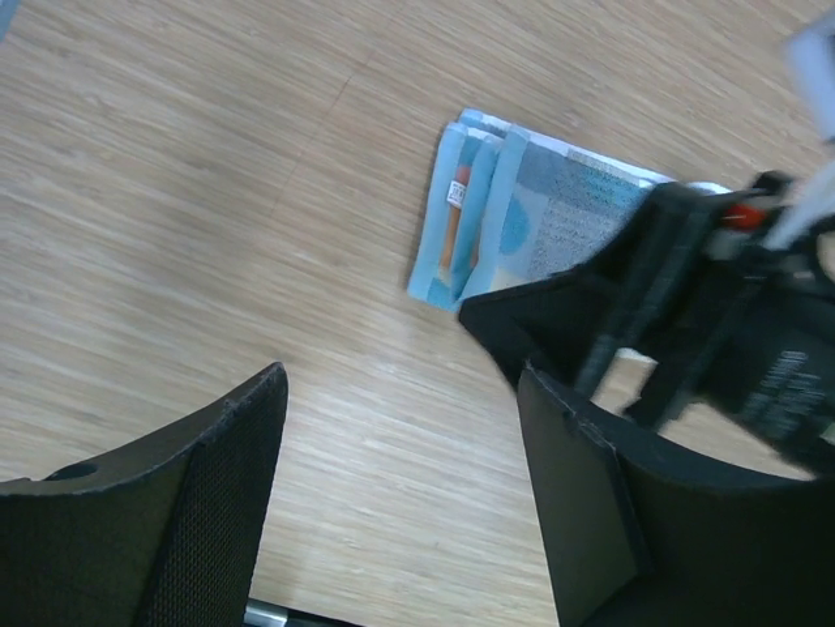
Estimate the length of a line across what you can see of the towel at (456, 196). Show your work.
Real size ~ 11.7 cm
Edges: (431, 303), (473, 129)
Apparent size = sqrt((473 - 431)**2 + (303 - 129)**2) = 179 px
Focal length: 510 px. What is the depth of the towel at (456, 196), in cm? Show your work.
Depth = focal length * real size / apparent size = 510 * 11.7 / 179 = 33.3 cm
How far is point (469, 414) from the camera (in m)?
0.353
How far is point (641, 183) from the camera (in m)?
0.362
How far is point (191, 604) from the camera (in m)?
0.083
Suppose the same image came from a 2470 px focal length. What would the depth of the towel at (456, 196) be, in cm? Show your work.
Depth = focal length * real size / apparent size = 2470 * 11.7 / 179 = 161.4 cm
